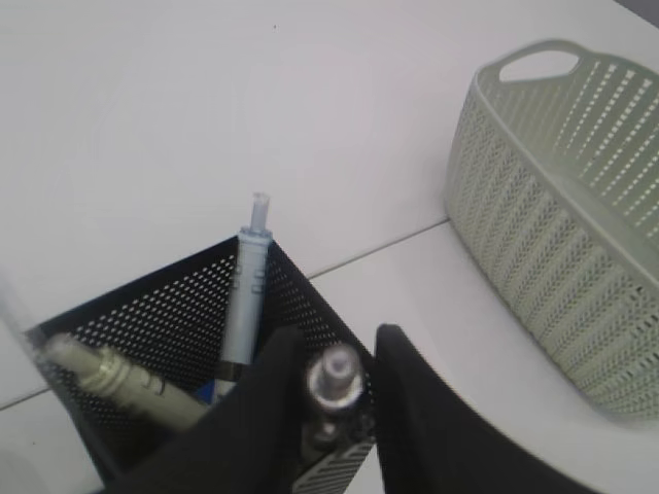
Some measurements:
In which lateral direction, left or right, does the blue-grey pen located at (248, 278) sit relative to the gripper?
left
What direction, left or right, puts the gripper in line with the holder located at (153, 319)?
left
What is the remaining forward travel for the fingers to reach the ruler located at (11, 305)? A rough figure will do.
around 4 in
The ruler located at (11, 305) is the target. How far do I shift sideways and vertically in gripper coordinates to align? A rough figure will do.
6 in to the left, 2 in down
